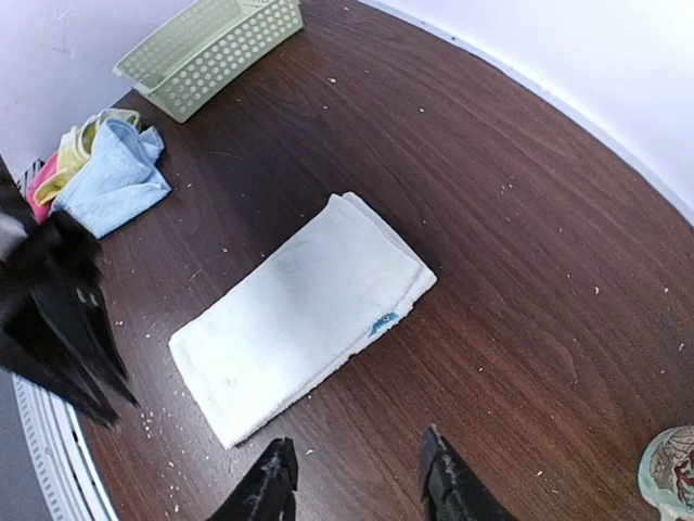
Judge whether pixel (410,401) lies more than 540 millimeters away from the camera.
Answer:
No.
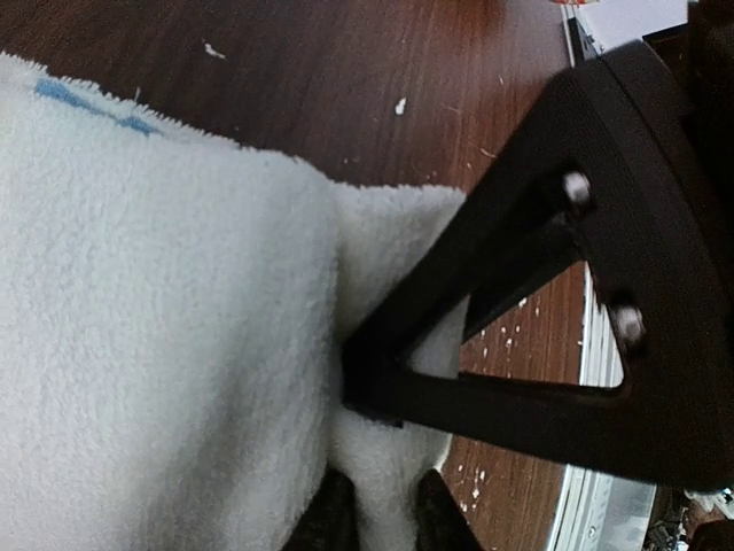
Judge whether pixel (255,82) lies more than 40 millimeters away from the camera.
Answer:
Yes.
